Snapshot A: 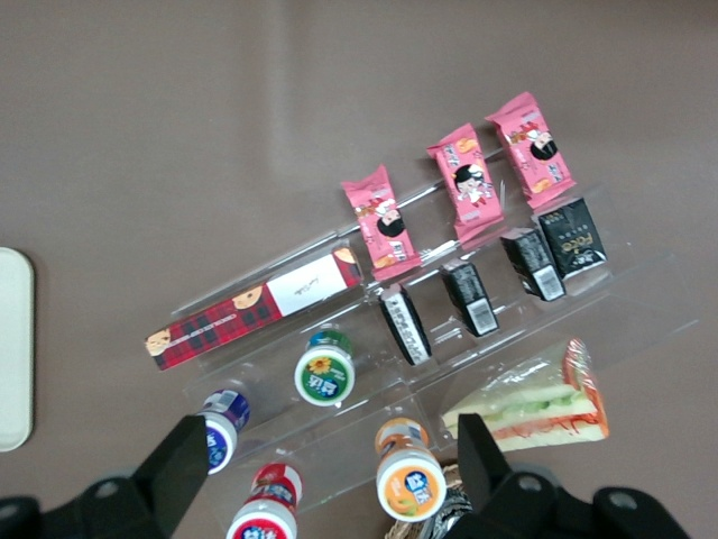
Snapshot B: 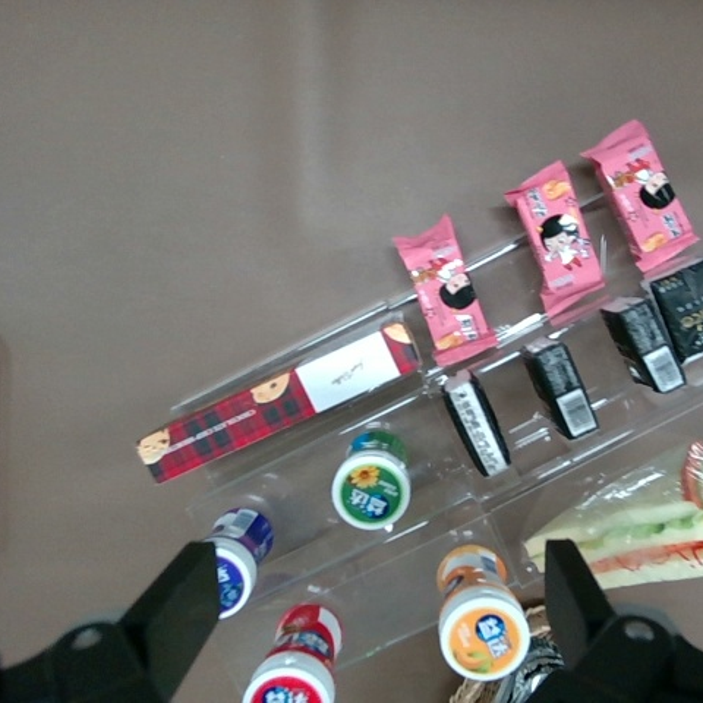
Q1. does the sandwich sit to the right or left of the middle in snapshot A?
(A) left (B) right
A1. B

